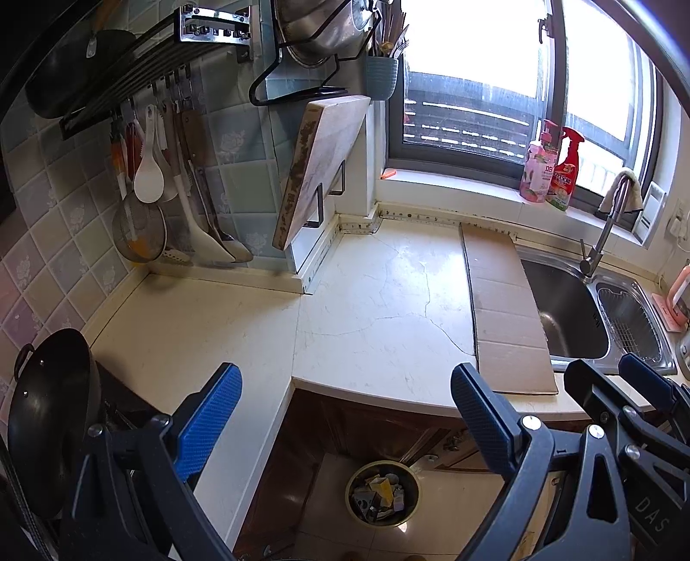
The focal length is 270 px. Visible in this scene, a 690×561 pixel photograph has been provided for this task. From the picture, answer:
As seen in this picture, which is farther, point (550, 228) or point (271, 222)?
point (550, 228)

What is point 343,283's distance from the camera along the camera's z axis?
0.564m

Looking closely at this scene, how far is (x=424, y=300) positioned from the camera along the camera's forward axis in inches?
20.40

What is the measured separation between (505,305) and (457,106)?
0.632m

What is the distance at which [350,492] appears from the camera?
2.255ft

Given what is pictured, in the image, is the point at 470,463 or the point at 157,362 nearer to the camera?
the point at 157,362

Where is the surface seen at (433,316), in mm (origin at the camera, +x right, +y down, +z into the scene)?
(172, 47, 487)

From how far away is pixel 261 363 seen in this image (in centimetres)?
42.9

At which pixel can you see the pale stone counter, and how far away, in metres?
(367, 302), 0.521 metres

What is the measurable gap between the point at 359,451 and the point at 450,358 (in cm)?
54.0

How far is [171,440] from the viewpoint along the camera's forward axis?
0.061 metres

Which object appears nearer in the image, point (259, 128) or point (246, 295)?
point (259, 128)

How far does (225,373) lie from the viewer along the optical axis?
0.100 meters

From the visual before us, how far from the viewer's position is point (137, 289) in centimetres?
59.2

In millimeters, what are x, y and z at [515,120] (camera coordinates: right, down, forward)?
(558, -558, 588)

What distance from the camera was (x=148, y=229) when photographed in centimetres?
42.6

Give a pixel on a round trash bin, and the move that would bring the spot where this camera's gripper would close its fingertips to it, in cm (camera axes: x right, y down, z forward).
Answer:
[382,492], offset (13.6, 66.6, 60.0)

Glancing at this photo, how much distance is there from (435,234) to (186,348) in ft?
2.192

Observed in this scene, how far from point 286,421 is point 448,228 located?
0.653 m

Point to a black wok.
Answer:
(48,414)
